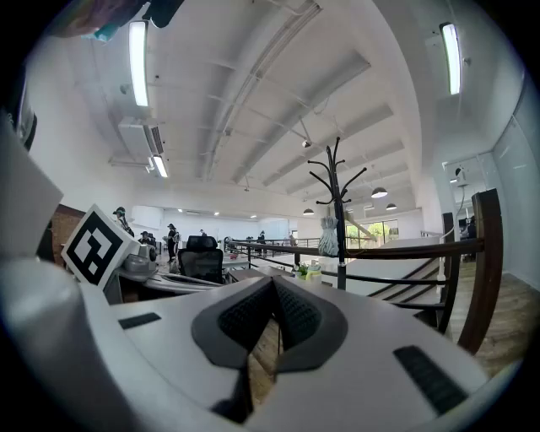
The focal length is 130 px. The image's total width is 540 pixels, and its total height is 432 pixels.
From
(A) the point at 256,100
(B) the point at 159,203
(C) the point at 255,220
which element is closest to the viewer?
(A) the point at 256,100

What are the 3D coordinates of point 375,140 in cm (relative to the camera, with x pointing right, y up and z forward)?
(279.9, 206.0, 263.1)

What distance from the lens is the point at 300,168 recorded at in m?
4.303

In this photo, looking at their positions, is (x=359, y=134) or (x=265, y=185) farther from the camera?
(x=265, y=185)

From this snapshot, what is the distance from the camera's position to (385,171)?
3629 millimetres

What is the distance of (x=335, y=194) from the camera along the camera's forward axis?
697mm

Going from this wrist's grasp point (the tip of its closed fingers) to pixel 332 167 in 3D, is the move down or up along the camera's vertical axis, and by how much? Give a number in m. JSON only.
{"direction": "up", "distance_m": 0.355}

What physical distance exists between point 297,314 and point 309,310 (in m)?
0.014

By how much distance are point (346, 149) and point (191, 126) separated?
3993mm

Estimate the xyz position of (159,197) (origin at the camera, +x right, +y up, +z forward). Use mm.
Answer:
(-4023, 663, 3646)

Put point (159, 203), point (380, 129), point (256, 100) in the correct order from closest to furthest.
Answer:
point (256, 100) → point (380, 129) → point (159, 203)

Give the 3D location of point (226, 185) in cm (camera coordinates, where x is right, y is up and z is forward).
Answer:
(-185.6, 122.1, 487.2)

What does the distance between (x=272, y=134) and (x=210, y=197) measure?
3213mm

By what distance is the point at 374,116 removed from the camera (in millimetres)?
1988

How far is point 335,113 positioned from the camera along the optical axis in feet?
7.009

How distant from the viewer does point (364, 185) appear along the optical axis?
446.2 cm

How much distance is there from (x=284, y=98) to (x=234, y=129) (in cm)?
127.7

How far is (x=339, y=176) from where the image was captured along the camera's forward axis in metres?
4.380

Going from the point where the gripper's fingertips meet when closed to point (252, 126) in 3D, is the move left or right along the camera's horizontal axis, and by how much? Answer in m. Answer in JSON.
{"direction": "left", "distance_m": 0.447}

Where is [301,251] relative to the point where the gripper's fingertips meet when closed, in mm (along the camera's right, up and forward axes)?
(319, -340, 1224)

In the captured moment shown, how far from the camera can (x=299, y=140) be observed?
9.999 ft

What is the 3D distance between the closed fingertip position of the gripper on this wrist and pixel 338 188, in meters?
0.750

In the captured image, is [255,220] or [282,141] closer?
[282,141]

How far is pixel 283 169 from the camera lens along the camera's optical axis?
14.594ft

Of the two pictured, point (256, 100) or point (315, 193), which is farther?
point (315, 193)

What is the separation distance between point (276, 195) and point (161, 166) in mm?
4318

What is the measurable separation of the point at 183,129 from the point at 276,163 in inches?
112.20
